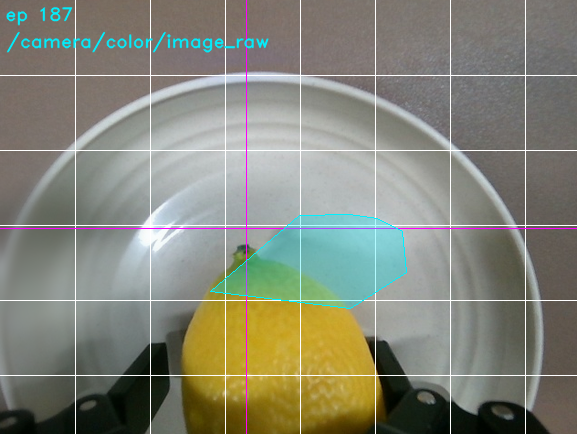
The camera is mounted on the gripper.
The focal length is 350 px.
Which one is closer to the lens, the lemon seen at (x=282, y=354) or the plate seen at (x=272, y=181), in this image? The lemon.
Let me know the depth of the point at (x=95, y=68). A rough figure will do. 139 millimetres.
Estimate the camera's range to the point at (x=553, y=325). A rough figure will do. 148 millimetres.
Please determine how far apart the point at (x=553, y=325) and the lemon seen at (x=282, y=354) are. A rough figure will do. 125 millimetres.
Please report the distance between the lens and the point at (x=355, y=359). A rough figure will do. 109 millimetres.
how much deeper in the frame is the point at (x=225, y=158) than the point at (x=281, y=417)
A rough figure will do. 45 millimetres.
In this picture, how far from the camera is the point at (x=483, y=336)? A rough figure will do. 142 millimetres.
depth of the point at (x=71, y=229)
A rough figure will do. 132 millimetres.
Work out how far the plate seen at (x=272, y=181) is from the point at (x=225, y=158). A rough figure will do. 20 millimetres.
